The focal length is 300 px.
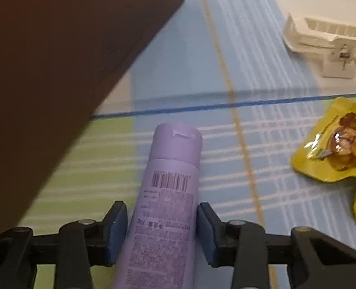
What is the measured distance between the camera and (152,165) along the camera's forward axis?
0.144 metres

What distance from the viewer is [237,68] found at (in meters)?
0.221

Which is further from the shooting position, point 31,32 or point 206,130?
point 206,130

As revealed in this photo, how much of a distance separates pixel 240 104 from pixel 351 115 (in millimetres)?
89

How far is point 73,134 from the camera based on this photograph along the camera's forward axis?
17.7 centimetres

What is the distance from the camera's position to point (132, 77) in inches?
8.26

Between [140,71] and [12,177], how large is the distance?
0.120 meters

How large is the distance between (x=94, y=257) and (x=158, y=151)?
6.6 centimetres

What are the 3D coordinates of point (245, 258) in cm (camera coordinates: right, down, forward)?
(1.9, 3.2, 7.9)

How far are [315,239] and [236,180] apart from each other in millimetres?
94

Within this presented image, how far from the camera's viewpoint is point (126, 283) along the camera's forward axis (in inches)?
4.50

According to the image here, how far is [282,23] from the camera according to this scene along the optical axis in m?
0.251

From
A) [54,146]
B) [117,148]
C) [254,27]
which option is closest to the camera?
[54,146]

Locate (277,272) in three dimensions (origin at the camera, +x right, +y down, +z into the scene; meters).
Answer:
(0.057, 0.072, 0.152)

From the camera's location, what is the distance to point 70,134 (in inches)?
6.80

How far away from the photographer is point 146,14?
7.64 inches

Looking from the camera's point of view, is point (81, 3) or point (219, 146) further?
point (219, 146)
